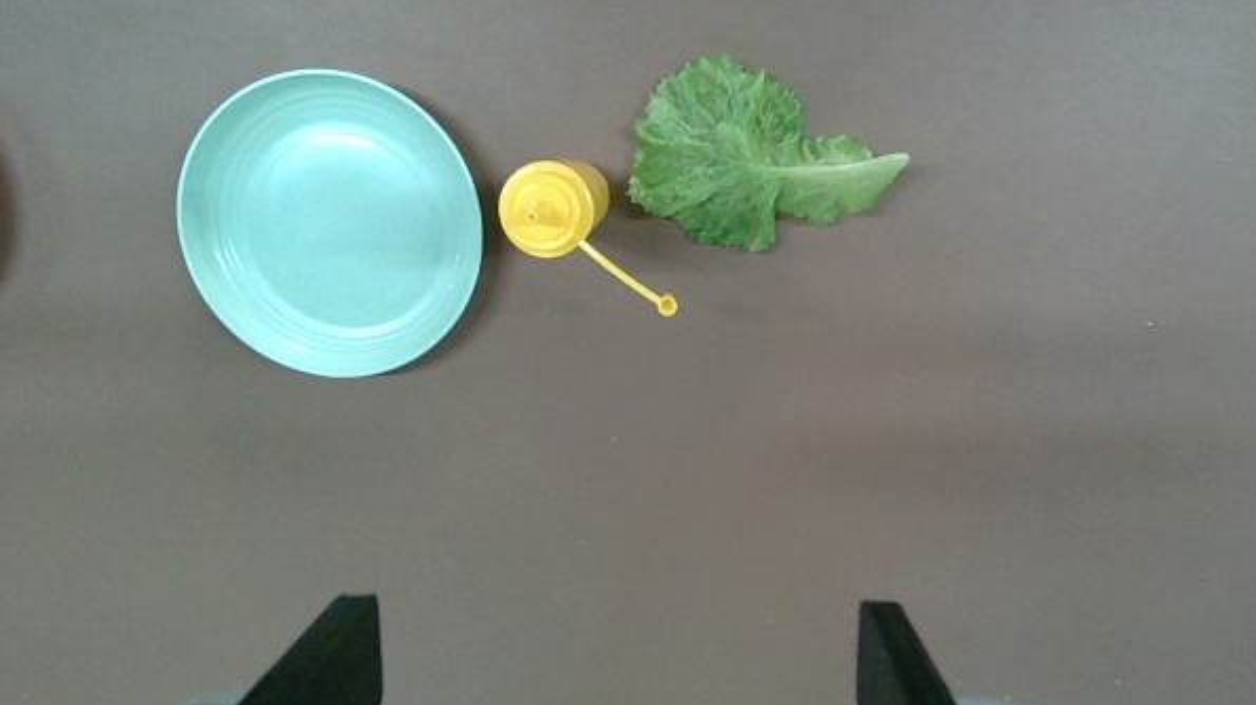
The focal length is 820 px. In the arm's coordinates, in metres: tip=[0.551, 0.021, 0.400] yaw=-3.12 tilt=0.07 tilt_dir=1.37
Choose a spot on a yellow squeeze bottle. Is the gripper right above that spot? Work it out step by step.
Yellow squeeze bottle: at (558, 207)
Going straight down, the gripper lands at: (668, 301)
Offset right in the image ~ -0.049 m
Offset up in the image ~ 0.071 m
Image right, in the arm's axes = (cos(yaw), sin(yaw)) = (cos(-3.12), sin(-3.12)) = (-1.000, -0.022)
Image up, in the arm's axes = (-sin(yaw), cos(yaw)) = (0.022, -1.000)
Move = offset right * image right + offset up * image up = -0.049 * (-1.000, -0.022) + 0.071 * (0.022, -1.000) = (0.051, -0.070) m
Goal = tip + move = (0.551, 0.021) + (0.051, -0.070) = (0.602, -0.049) m
Length of the move = sqrt(0.051**2 + (-0.070)**2) = 0.087 m
Lined up (within 0.02 m)? 0.087 >= 0.02, so no
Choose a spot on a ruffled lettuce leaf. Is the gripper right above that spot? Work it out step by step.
Ruffled lettuce leaf: at (752, 172)
Going straight down, the gripper lands at: (668, 301)
Offset right in the image ~ 0.056 m
Offset up in the image ~ 0.086 m
Image right, in the arm's axes = (cos(yaw), sin(yaw)) = (cos(-3.12), sin(-3.12)) = (-1.000, -0.022)
Image up, in the arm's axes = (-sin(yaw), cos(yaw)) = (0.022, -1.000)
Move = offset right * image right + offset up * image up = 0.056 * (-1.000, -0.022) + 0.086 * (0.022, -1.000) = (-0.054, -0.087) m
Goal = tip + move = (0.551, 0.021) + (-0.054, -0.087) = (0.497, -0.066) m
Length of the move = sqrt((-0.054)**2 + (-0.087)**2) = 0.102 m
Lined up (within 0.02 m)? 0.102 >= 0.02, so no
